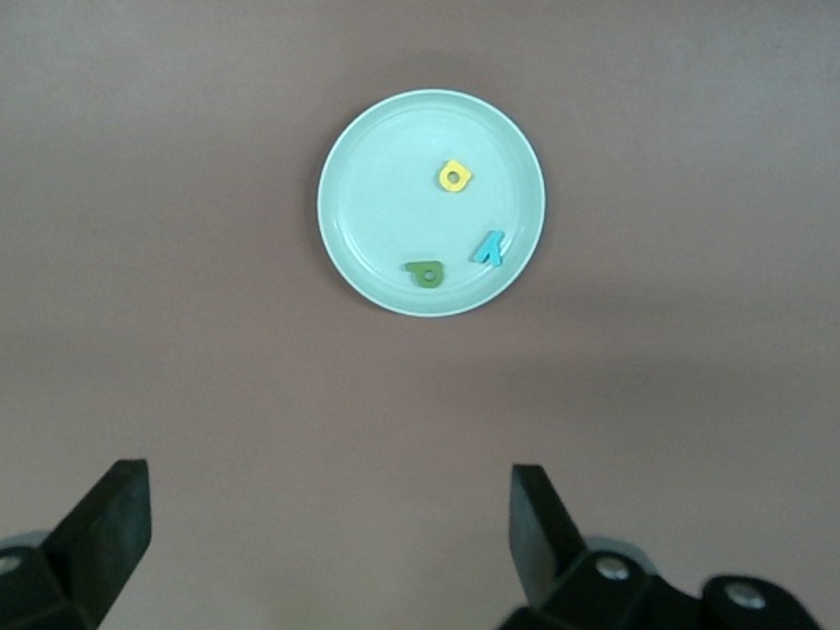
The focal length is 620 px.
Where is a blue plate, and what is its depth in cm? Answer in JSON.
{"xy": [401, 212], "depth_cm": 55.8}
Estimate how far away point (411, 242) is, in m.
0.56
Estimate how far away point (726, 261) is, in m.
0.57
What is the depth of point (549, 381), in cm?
59.1
